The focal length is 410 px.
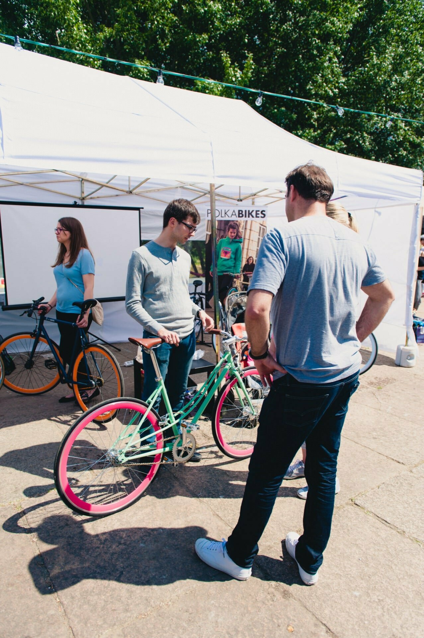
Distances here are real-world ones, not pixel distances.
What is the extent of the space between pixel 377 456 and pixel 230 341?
1.60 metres

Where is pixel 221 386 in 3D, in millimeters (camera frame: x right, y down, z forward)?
(77, 516, 3148)

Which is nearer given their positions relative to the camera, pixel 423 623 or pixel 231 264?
pixel 423 623

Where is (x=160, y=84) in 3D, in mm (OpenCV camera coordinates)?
(-629, -2876, 5039)

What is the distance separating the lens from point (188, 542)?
7.52ft

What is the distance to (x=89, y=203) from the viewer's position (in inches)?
268

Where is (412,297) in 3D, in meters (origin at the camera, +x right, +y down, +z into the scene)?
(2.75, -0.29, 5.64)

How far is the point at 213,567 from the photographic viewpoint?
208 centimetres

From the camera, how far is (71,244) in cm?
391

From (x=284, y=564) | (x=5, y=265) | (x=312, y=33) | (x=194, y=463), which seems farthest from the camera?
(x=312, y=33)

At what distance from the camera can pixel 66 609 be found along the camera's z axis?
185 cm

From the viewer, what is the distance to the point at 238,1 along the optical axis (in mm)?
12344

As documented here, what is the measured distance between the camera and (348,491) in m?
2.82

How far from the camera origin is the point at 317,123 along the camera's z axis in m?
13.6

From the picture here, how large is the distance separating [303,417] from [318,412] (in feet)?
0.25

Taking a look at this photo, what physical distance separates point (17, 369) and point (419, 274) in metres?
7.52

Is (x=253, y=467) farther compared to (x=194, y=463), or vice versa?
(x=194, y=463)

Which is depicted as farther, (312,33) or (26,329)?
(312,33)

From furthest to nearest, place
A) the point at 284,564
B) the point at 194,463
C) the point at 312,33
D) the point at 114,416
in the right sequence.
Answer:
the point at 312,33, the point at 194,463, the point at 114,416, the point at 284,564

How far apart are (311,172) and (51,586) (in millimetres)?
2254

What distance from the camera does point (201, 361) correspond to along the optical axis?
4.09m

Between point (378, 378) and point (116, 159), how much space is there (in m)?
4.13

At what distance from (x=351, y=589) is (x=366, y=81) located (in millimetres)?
14821
